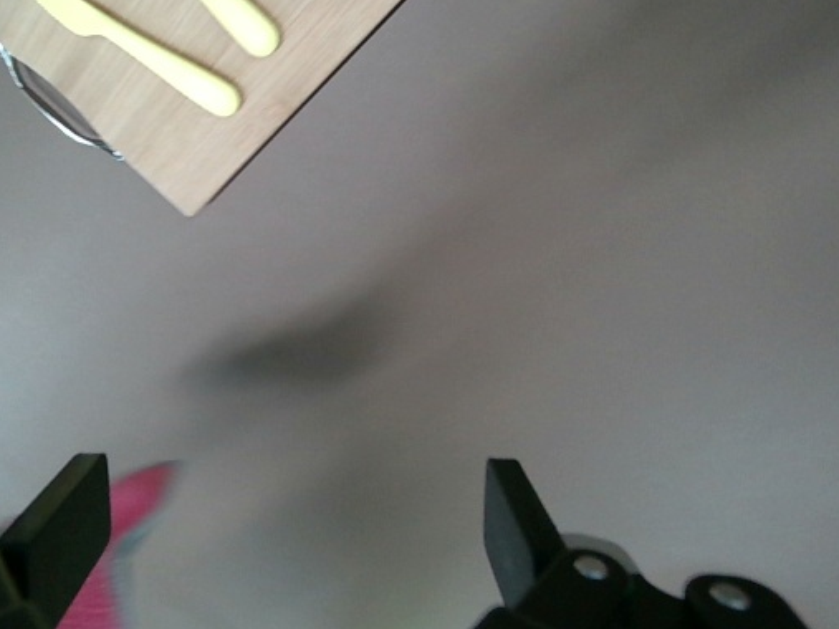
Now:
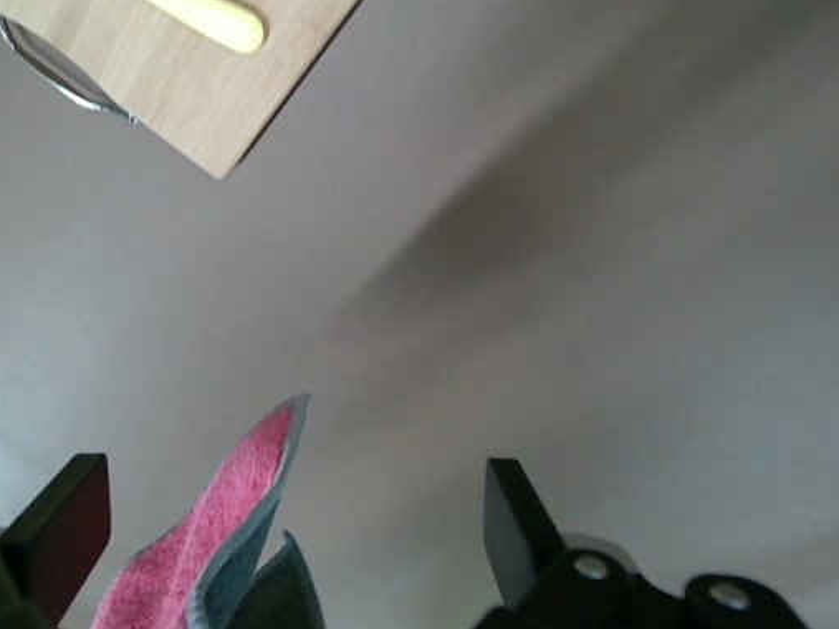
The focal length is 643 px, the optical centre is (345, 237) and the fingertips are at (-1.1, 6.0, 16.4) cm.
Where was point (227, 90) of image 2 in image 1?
[203, 144]
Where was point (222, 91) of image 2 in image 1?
[198, 145]
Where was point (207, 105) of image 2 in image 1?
[184, 154]
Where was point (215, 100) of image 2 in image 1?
[192, 151]
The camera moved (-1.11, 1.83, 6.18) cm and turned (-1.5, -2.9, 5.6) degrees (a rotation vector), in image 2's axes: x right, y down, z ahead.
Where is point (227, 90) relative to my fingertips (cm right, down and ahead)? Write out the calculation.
Same point in image 1: (203, 144)
Lens distortion: small
With the camera's turn undone = (203, 144) rotated by (1.5, 2.9, -5.6) degrees = (227, 140)
Shift in y = 140 − 90 = 50 px
Pixels from centre = 140 − 237 = -97 px
Depth = (focal length × move down − pixels from centre × move ahead) ÷ shift = (643 × 1.83 − (-97) × 6.18) ÷ 50 = (1176.69 − (-599.46)) ÷ 50 = 1776.15 ÷ 50 = 35.5 cm
Right of the camera = (x − centre x) × depth ÷ focal length = (227 − 345) × 35.5 ÷ 643 = -6.5 cm
Down from the camera = (y − centre y) × depth ÷ focal length = (90 − 237) × 35.5 ÷ 643 = -8.1 cm
Offset = (right, down, depth) − fingertips = (-6.5, -8.1, 35.5) − (-1.1, 6.0, 16.4) = (-5.4, -14.1, 19.1) cm
Is that point where the fingertips would close? no
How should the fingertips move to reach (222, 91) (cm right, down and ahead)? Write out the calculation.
Same point in image 1: (198, 145)
Lens distortion: small
With the camera's turn undone = (198, 145) rotated by (1.5, 2.9, -5.6) degrees = (222, 142)
Shift in y = 142 − 91 = 51 px
Pixels from centre = 142 − 237 = -95 px
Depth = (focal length × move down − pixels from centre × move ahead) ÷ shift = (643 × 1.83 − (-95) × 6.18) ÷ 51 = (1176.69 − (-587.1)) ÷ 51 = 1763.79 ÷ 51 = 34.6 cm
Right of the camera = (x − centre x) × depth ÷ focal length = (222 − 345) × 34.6 ÷ 643 = -6.6 cm
Down from the camera = (y − centre y) × depth ÷ focal length = (91 − 237) × 34.6 ÷ 643 = -7.9 cm
Offset = (right, down, depth) − fingertips = (-6.6, -7.9, 34.6) − (-1.1, 6.0, 16.4) = (-5.5, -13.9, 18.2) cm
Is that point where the fingertips would close? no
